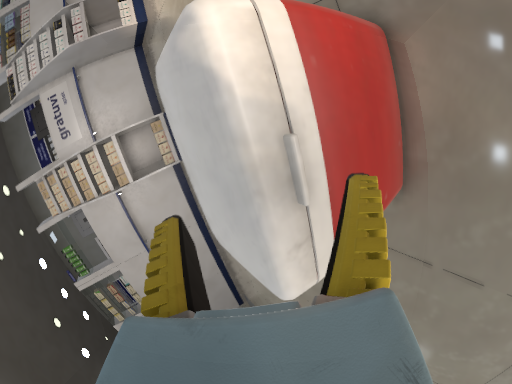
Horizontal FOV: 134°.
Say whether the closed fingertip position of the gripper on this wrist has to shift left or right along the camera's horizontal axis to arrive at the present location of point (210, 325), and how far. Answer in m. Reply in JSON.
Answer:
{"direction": "left", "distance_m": 0.017}

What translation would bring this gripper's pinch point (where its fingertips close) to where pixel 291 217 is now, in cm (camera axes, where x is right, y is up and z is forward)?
(2.9, -1.1, 7.2)

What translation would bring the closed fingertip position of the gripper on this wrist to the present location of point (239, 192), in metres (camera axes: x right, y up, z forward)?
(-0.022, 0.014, 0.074)

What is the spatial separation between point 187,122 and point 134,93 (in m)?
2.078

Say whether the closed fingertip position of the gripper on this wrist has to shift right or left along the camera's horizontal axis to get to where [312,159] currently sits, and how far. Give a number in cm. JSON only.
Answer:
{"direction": "right", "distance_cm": 5.0}

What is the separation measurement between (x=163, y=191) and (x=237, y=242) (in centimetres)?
209.0

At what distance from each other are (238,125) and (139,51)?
2.348 meters

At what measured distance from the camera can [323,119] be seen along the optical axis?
0.687 ft

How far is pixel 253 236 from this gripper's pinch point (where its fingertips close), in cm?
10.5

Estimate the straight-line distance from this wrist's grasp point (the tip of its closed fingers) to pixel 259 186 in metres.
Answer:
0.052

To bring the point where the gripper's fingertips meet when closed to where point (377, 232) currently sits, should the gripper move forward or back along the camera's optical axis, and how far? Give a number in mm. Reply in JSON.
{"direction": "back", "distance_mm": 65}

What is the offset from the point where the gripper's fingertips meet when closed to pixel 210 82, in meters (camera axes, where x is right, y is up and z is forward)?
(-0.043, 0.104, 0.022)

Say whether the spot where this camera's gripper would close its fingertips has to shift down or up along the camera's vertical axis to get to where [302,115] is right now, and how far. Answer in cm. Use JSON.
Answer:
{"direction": "up", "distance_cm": 8.5}

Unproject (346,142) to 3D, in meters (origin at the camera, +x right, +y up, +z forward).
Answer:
(0.106, 0.058, 0.239)

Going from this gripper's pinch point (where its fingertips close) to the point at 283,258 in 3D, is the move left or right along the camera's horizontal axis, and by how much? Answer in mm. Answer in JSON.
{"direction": "right", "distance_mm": 23}

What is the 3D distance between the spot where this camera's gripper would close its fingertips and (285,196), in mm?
67

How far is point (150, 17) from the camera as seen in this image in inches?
45.91

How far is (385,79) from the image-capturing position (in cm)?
27.9

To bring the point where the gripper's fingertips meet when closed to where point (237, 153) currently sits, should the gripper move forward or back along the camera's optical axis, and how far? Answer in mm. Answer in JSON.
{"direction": "forward", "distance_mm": 40}

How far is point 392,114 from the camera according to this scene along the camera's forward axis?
30.7cm
